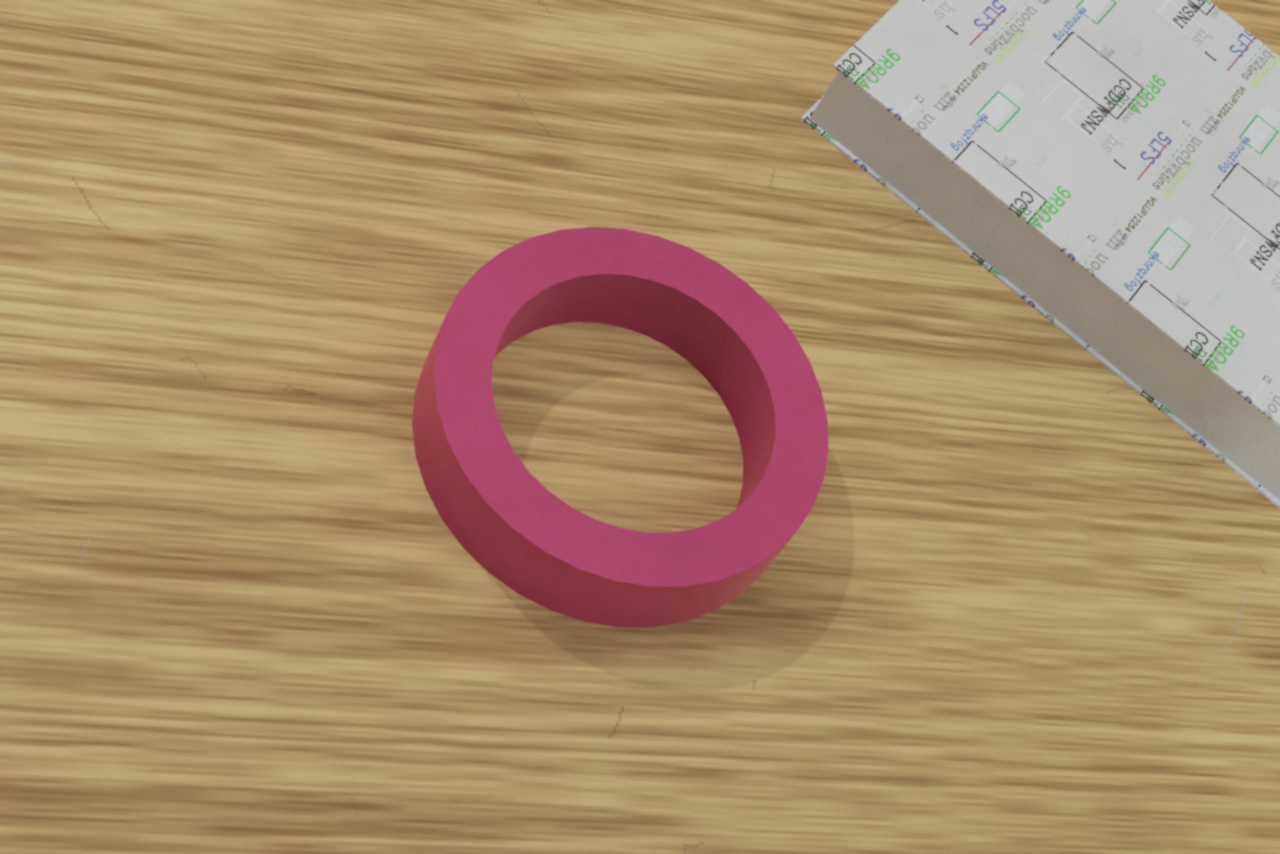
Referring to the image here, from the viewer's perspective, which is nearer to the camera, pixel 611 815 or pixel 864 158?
pixel 611 815

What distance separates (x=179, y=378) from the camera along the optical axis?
1.836ft

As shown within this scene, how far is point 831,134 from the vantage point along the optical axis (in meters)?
0.668

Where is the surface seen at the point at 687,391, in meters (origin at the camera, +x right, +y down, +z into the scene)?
(0.013, -0.010, 0.607)

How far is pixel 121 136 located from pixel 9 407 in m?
0.088

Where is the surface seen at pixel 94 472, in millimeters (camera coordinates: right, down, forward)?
(-131, 11, 540)

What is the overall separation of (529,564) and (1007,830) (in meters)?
0.141

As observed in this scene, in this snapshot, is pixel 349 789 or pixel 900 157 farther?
pixel 900 157

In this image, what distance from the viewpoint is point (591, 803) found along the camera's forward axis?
53.8 centimetres

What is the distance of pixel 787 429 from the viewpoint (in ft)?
1.905

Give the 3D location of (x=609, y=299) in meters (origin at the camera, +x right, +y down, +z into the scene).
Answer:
(-0.008, -0.034, 0.599)

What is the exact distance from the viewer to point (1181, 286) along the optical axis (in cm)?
64.8

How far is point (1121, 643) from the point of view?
2.004ft

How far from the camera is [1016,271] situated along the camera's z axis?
658mm

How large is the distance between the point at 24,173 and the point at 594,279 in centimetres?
14.9

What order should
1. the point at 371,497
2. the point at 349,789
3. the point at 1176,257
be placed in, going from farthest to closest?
1. the point at 1176,257
2. the point at 371,497
3. the point at 349,789

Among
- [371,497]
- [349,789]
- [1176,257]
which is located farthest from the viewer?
[1176,257]

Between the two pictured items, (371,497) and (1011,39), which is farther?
(1011,39)

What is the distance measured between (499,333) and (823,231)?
0.414 ft

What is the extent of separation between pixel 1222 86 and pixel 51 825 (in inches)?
16.46

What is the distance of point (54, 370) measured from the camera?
550mm

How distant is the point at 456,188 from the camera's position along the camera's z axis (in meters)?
0.616

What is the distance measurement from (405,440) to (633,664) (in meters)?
0.081
